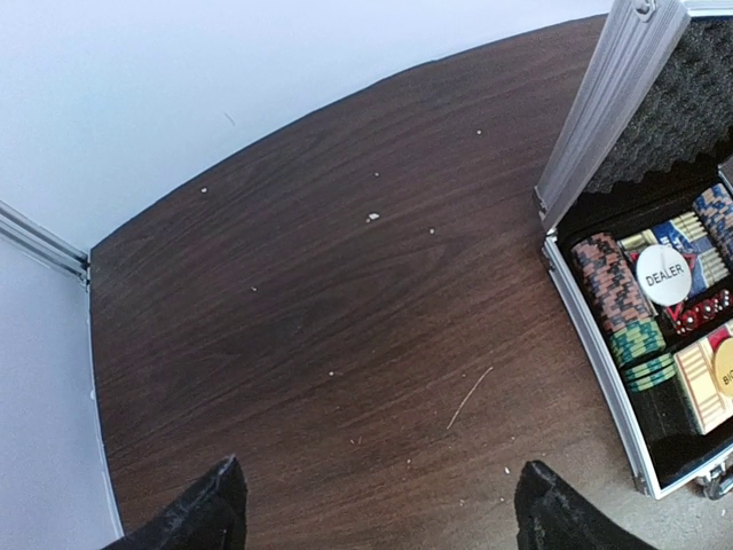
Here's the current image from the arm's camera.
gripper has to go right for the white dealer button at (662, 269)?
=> Yep.
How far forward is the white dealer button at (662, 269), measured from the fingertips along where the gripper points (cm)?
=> 15.2
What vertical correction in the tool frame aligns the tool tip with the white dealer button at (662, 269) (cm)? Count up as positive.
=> +0.4
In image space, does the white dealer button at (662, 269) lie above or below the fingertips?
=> Above.
